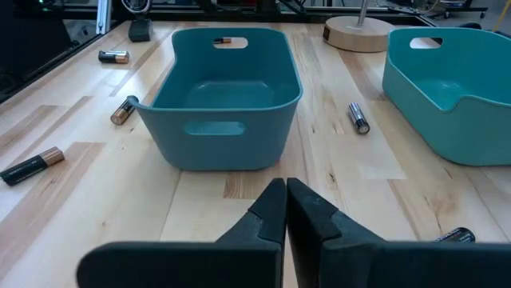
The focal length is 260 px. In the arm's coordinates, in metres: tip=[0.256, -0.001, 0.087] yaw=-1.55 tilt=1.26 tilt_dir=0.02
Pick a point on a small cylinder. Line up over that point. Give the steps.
Small cylinder: pixel (41, 161)
Where the gripper would land: below the image
Error right in the image: about -0.221 m
Error up in the image: about 0.110 m
Image right, in the arm's axes = (cos(yaw), sin(yaw)) = (cos(-1.55), sin(-1.55)) = (0.021, -1.000)
Image up, in the arm's axes = (-sin(yaw), cos(yaw)) = (1.000, 0.021)
Move = error right * image right + error up * image up = -0.221 * (0.021, -1.000) + 0.110 * (1.000, 0.021) = (0.105, 0.223) m
Goal = tip + move = (0.256, -0.001) + (0.105, 0.223) = (0.361, 0.222) m
Length of the move = sqrt(0.105^2 + 0.223^2) = 0.246 m
Already lined up (within 0.02 m)? 0.246 >= 0.02, so no
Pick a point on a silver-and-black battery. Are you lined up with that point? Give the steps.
Silver-and-black battery: pixel (362, 128)
Where the gripper would land: below the image
Error right in the image: about 0.110 m
Error up in the image: about 0.173 m
Image right, in the arm's axes = (cos(yaw), sin(yaw)) = (cos(-1.55), sin(-1.55)) = (0.021, -1.000)
Image up, in the arm's axes = (-sin(yaw), cos(yaw)) = (1.000, 0.021)
Move = error right * image right + error up * image up = 0.110 * (0.021, -1.000) + 0.173 * (1.000, 0.021) = (0.175, -0.106) m
Goal = tip + move = (0.256, -0.001) + (0.175, -0.106) = (0.431, -0.107) m
Length of the move = sqrt(0.175^2 + (-0.106)^2) = 0.205 m
Lined up (within 0.02 m)? 0.205 >= 0.02, so no
